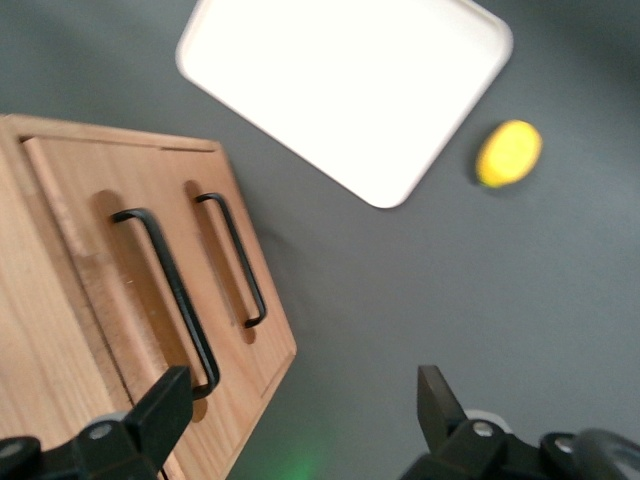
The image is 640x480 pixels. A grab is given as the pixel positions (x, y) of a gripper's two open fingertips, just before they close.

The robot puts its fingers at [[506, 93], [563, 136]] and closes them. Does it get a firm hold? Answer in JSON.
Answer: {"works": false, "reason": "misses"}

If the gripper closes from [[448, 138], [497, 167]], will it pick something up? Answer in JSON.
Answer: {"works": false, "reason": "finger_hits_object"}

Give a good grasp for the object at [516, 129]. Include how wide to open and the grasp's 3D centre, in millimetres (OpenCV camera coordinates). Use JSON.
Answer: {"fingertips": [[479, 141], [530, 169]], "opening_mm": 72, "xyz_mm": [226, -107, 481]}

